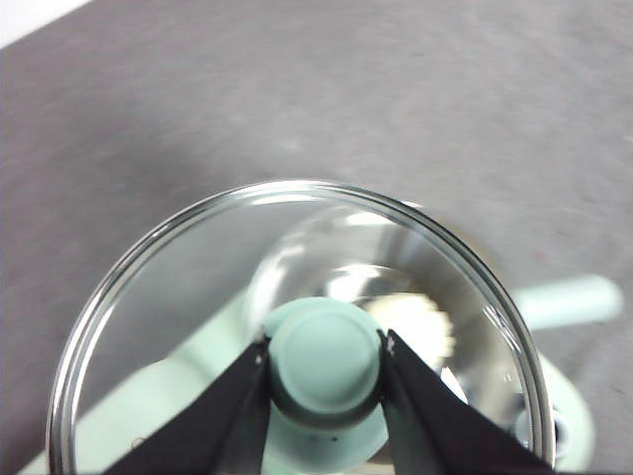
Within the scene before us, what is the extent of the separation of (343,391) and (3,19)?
0.537 metres

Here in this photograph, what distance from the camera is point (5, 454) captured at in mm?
336

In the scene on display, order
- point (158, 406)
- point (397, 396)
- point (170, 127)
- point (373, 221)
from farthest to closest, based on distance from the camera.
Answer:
1. point (170, 127)
2. point (158, 406)
3. point (373, 221)
4. point (397, 396)

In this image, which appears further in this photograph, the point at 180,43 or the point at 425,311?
the point at 180,43

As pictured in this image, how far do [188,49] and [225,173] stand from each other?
15.4cm

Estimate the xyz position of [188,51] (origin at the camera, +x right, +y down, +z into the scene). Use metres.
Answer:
(-0.135, -0.196, 0.487)

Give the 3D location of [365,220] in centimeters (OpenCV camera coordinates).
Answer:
(2.0, -0.7, 19.0)

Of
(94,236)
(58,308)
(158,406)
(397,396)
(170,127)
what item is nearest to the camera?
(397,396)

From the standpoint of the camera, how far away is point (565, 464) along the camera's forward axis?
0.312 metres

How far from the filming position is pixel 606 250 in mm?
444

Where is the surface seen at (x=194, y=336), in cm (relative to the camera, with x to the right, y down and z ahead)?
(-8.6, 7.0, 32.5)

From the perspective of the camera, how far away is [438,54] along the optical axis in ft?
1.698

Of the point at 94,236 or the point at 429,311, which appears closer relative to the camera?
the point at 429,311

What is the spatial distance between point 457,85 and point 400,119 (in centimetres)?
8.3

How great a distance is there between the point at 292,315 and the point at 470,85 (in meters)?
0.469

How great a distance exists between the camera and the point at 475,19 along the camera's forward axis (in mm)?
543

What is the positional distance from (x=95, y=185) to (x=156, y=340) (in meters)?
0.157

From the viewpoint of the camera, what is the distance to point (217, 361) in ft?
1.048

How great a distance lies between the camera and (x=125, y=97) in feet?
1.506

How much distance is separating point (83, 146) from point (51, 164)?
0.032 m

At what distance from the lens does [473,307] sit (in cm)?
17.5

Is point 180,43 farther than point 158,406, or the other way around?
point 180,43

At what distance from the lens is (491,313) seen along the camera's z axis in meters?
0.167
